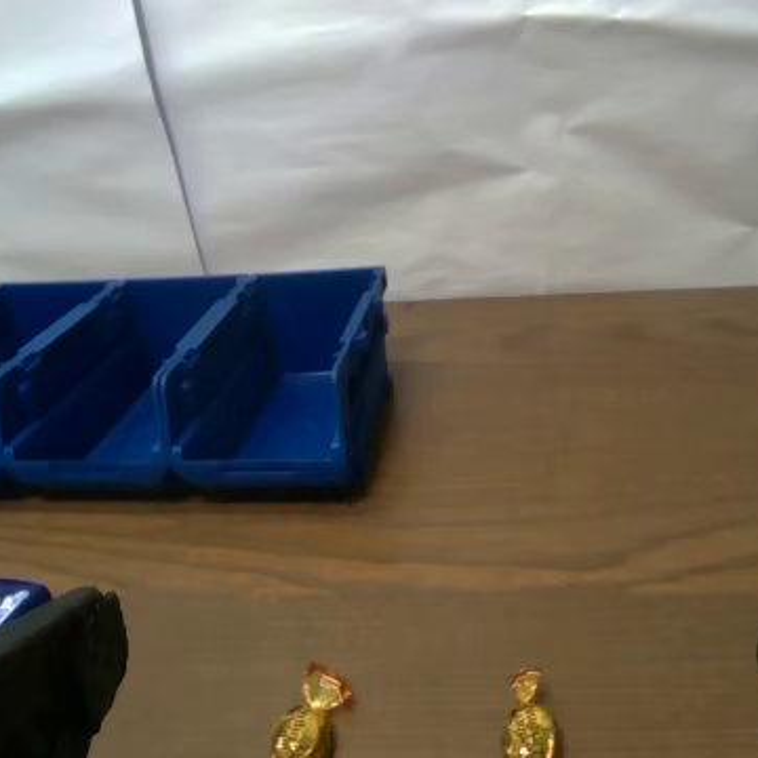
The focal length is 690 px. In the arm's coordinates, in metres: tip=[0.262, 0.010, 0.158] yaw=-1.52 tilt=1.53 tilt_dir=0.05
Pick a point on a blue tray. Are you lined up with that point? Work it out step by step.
Blue tray: at (203, 382)
Spot straight below the gripper: below the image
Gap right in the image: about -0.155 m
Gap up in the image: about 0.270 m
Image right, in the arm's axes = (cos(yaw), sin(yaw)) = (cos(-1.52), sin(-1.52)) = (0.051, -0.999)
Image up, in the arm's axes = (-sin(yaw), cos(yaw)) = (0.999, 0.051)
Move = gap right * image right + gap up * image up = -0.155 * (0.051, -0.999) + 0.270 * (0.999, 0.051) = (0.262, 0.169) m
New position = tip + move = (0.262, 0.010) + (0.262, 0.169) = (0.524, 0.179) m
Length of the move = sqrt(0.262^2 + 0.169^2) = 0.312 m
Lined up (within 0.02 m)? 0.312 >= 0.02, so no
